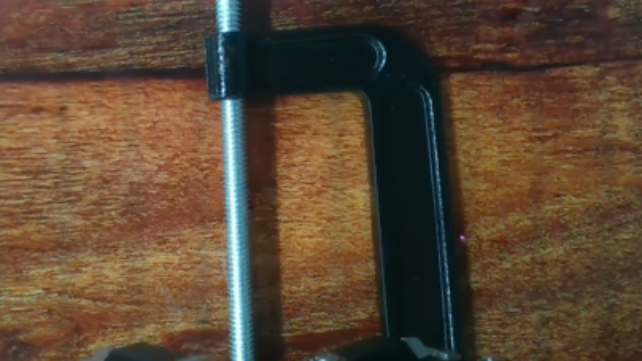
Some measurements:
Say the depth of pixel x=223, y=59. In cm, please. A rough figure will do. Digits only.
40
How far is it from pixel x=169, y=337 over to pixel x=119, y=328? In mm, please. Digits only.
30
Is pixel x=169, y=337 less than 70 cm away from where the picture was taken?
Yes
